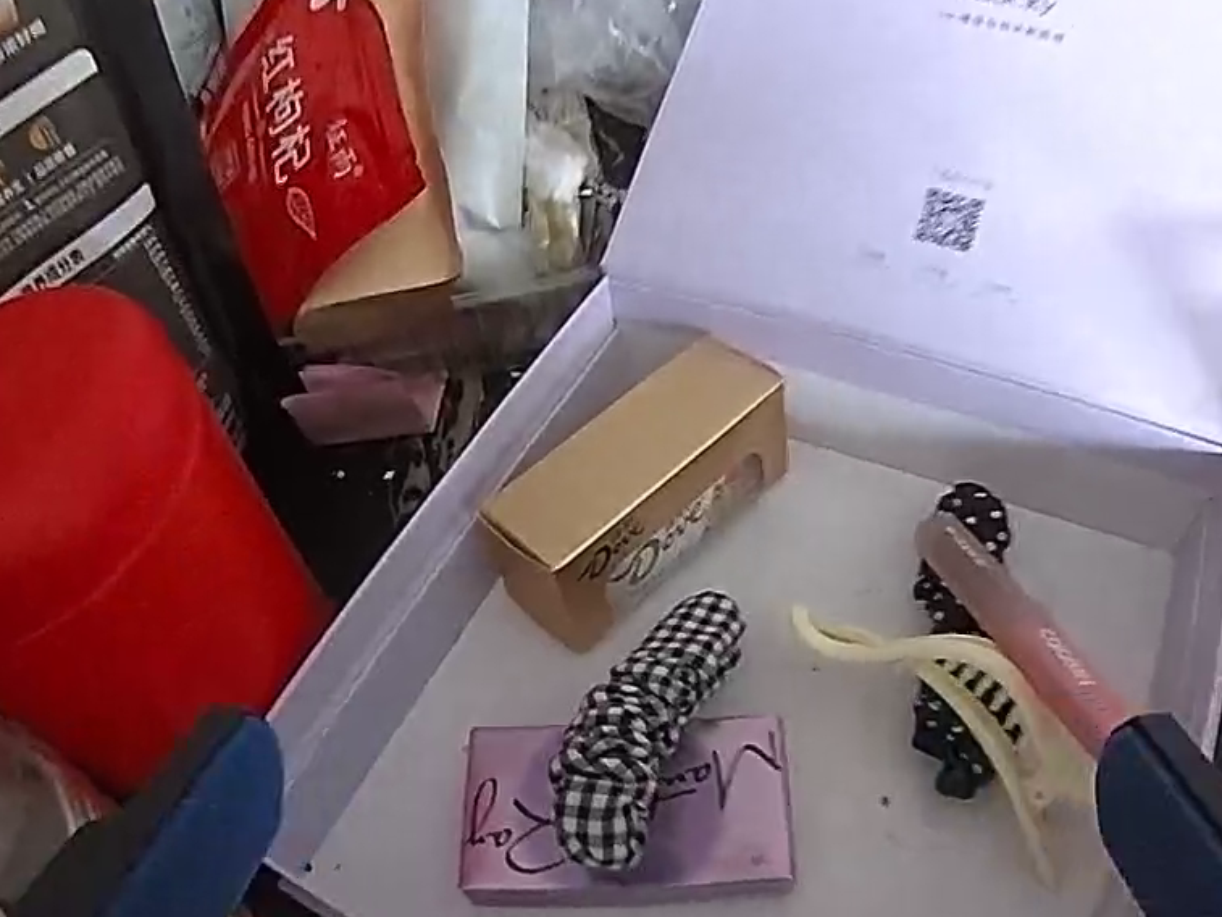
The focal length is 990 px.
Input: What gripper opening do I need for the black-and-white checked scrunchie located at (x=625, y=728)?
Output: 2.6 cm.
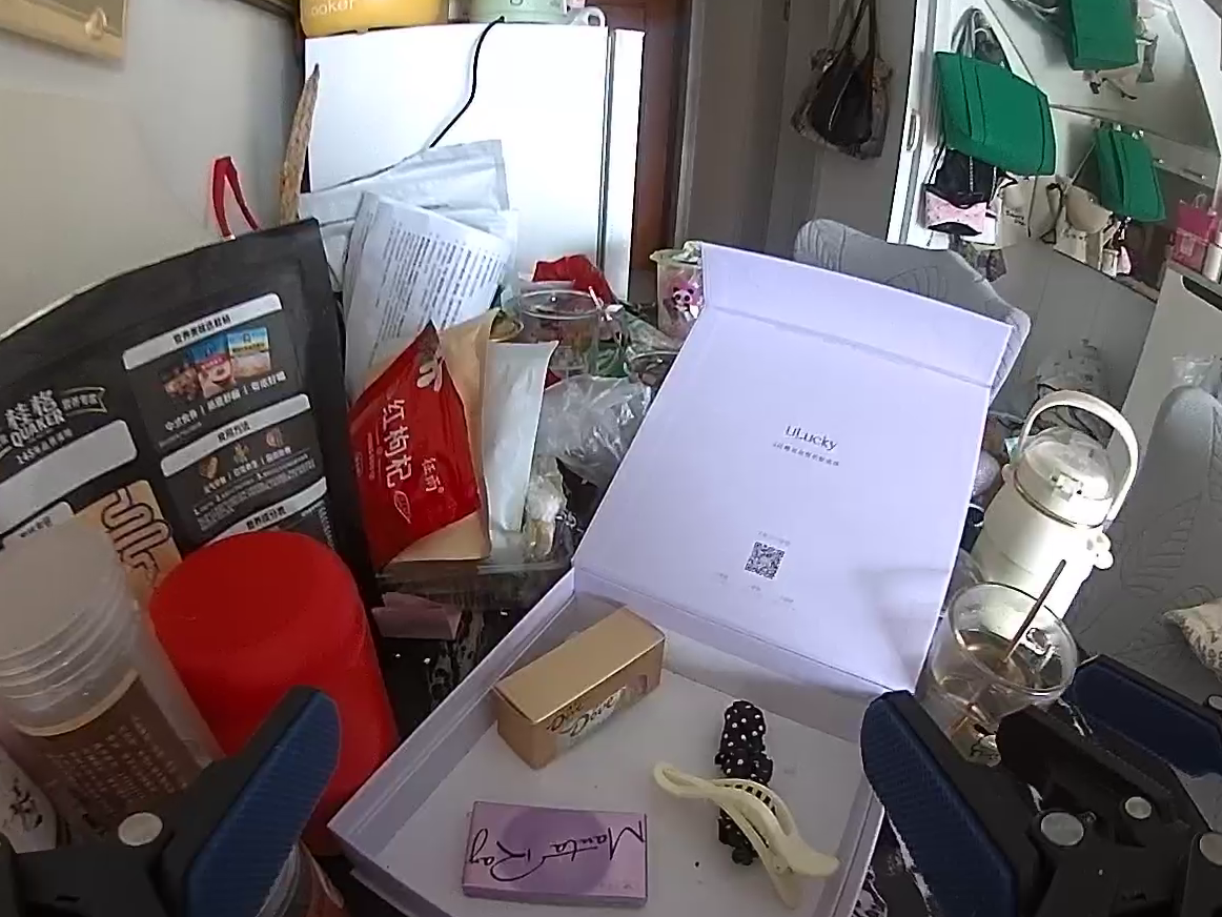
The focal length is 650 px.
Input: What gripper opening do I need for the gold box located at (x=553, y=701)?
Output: 5.1 cm.
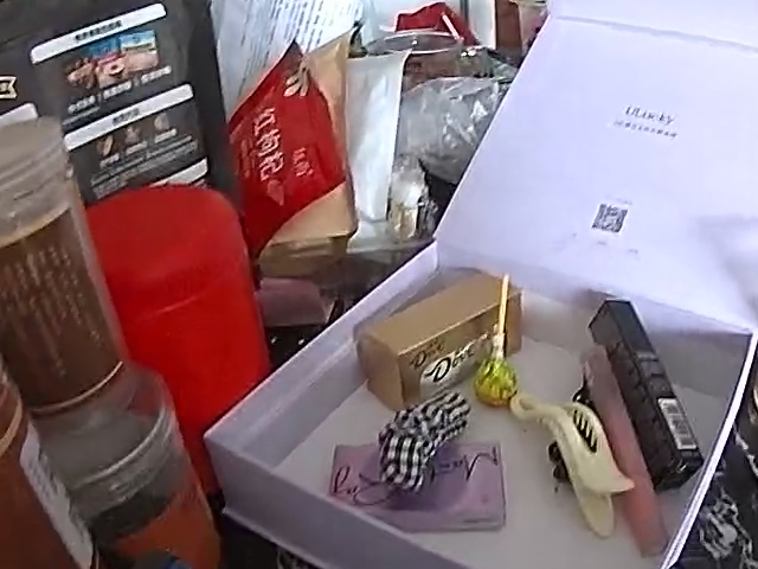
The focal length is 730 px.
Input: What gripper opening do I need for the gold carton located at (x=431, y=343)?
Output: 5.4 cm.
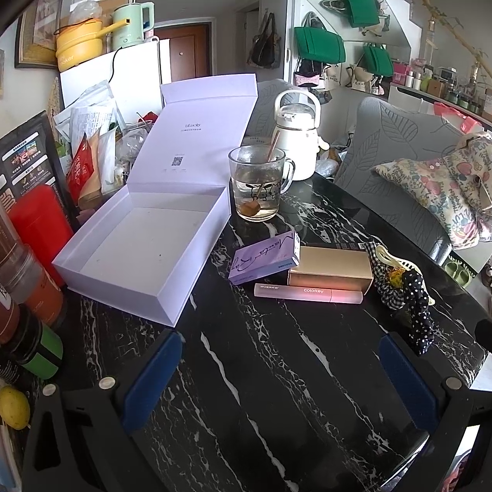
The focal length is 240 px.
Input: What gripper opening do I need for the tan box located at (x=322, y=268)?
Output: 5.0 cm.
